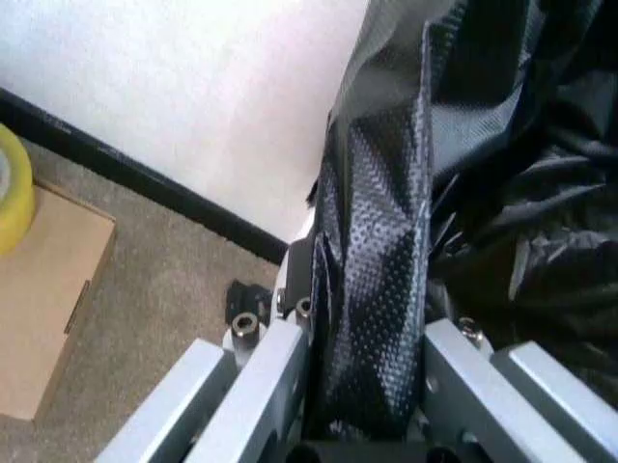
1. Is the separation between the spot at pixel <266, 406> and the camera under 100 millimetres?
Yes.
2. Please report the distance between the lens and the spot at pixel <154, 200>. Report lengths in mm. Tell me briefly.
Roughly 486 millimetres.
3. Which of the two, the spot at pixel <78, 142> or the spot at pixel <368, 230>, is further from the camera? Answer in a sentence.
The spot at pixel <78, 142> lies farther out.
